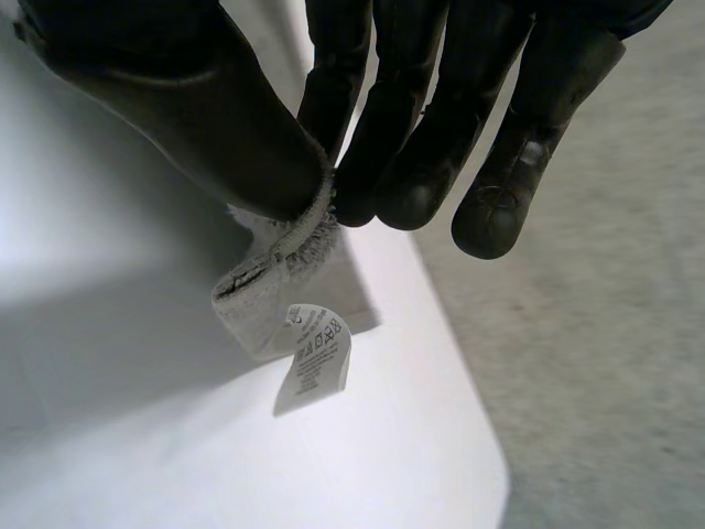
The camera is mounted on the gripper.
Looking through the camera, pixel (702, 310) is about 512mm away.
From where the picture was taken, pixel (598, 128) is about 541mm away.
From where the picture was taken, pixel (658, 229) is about 523mm away.
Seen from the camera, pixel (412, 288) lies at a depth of 616mm.
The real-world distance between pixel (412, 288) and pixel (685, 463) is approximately 407mm.
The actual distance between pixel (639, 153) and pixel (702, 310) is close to 201mm.
